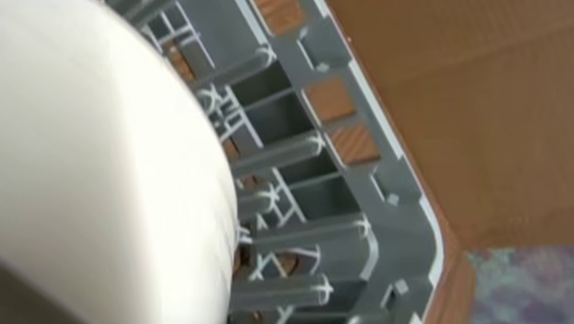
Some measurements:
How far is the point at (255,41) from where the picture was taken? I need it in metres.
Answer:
0.31 metres
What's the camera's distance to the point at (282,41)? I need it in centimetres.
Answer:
31 centimetres
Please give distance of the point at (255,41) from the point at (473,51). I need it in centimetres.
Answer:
24 centimetres
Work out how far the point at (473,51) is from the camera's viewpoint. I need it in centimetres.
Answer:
47 centimetres
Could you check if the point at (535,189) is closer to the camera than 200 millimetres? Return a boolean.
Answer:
false
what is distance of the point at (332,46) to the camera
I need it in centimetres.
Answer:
30 centimetres
